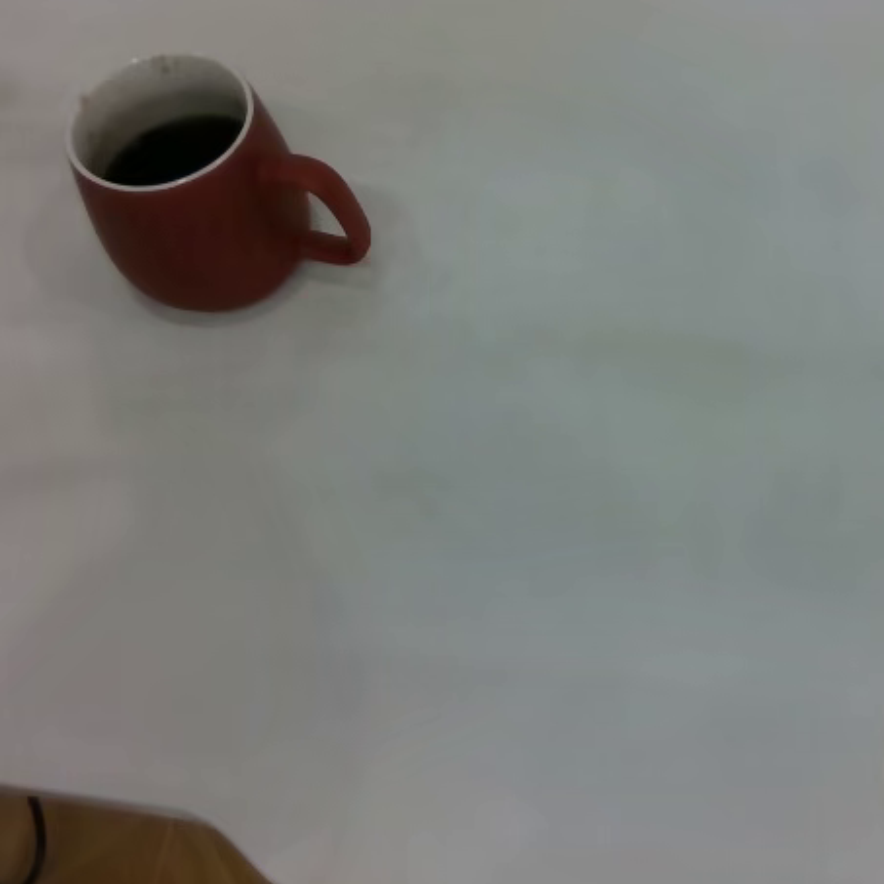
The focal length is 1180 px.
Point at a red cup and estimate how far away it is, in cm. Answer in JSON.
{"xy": [194, 229], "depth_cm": 52.1}
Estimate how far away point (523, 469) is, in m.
0.53
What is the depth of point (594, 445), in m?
0.54
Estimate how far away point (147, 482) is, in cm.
53.0
